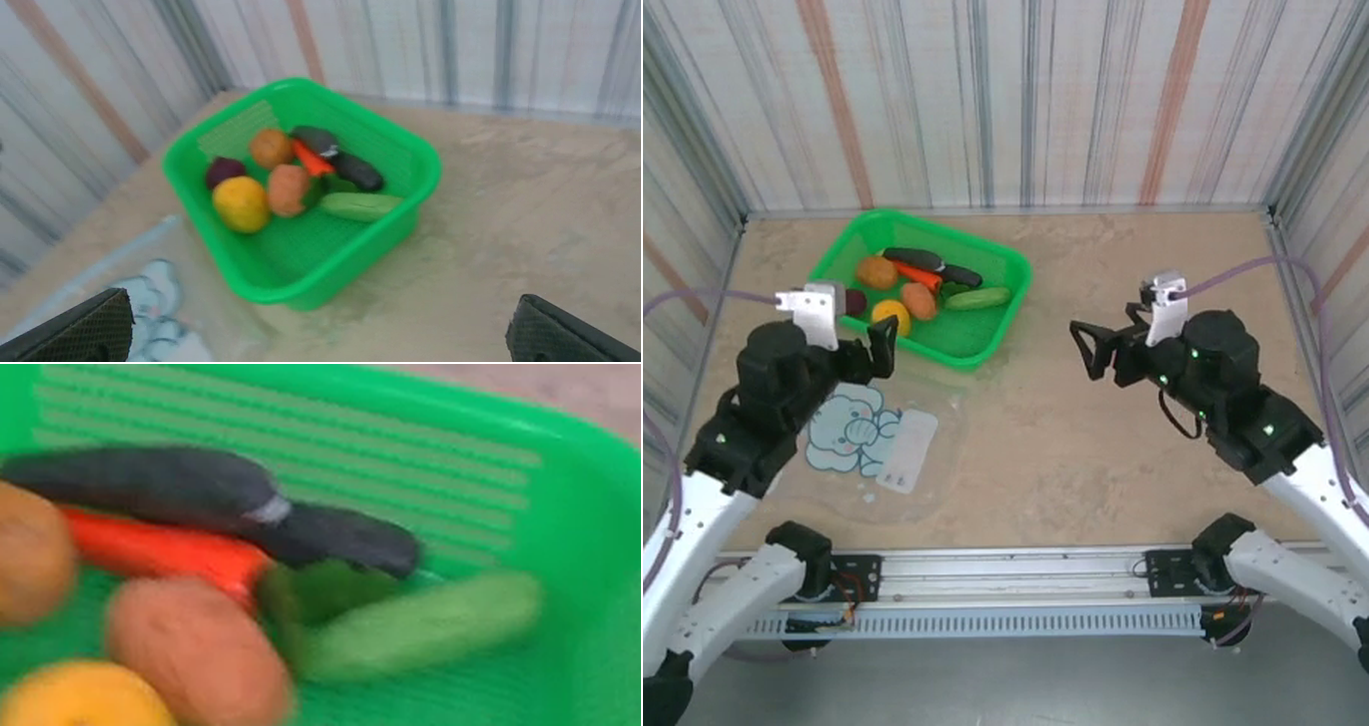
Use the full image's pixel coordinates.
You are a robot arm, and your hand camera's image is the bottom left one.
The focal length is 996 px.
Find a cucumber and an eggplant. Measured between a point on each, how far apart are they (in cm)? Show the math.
Cucumber: at (418, 630), depth ≈ 43.8 cm
Eggplant: at (156, 484), depth ≈ 44.5 cm
Difference in the image plane ≈ 13.3 cm
Depth difference = 44.5 - 43.8 = 0.7 cm
Total distance = √(difference in the image plane² + depth difference²) = √(13.3² + 0.7²) = 13.3 cm
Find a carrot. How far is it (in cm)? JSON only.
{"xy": [163, 551], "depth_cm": 44.7}
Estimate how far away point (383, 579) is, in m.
0.447
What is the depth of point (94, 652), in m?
0.437
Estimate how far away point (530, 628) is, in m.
0.473
